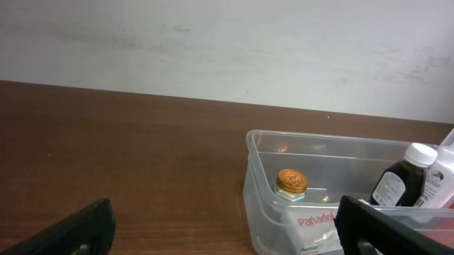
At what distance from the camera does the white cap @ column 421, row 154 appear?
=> Approximately 11.6 in
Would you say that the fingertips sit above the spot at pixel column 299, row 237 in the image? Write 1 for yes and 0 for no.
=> 1
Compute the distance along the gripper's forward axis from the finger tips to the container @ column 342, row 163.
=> Approximately 8.7 in
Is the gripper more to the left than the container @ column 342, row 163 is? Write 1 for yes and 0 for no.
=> 1
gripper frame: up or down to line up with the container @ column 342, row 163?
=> Down
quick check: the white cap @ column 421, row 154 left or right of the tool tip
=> Right
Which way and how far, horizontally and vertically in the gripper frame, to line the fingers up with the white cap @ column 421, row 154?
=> Right: 9.9 in, then down: 3.5 in
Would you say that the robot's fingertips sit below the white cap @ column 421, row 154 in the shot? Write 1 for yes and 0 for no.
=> 1
